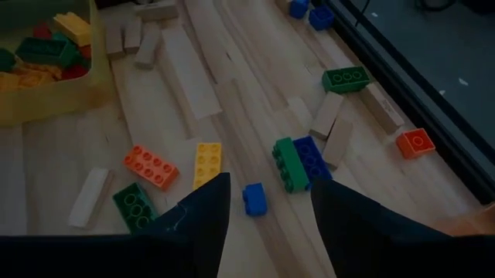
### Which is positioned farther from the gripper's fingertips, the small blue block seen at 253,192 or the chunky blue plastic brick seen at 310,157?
chunky blue plastic brick

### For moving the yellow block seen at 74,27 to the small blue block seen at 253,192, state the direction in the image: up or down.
down

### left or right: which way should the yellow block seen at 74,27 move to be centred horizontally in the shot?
right

